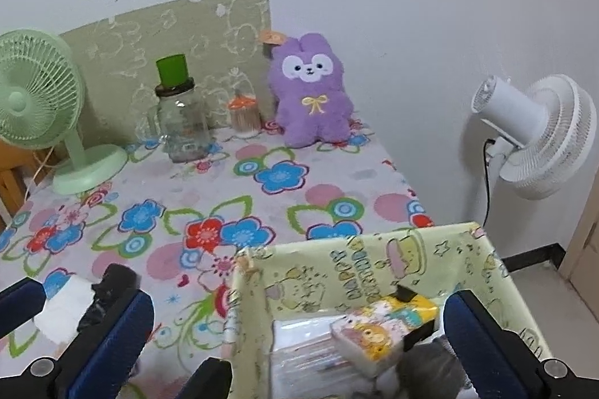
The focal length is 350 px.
[request] If the image were rotated 90 degrees clockwise, would the white fan be below or above the purple plush toy?
[reply] Below
[request] If I want to set a napkin beside the white fan on the side away from the purple plush toy, which side of the white fan is that in the image, right or left?
[reply] Right
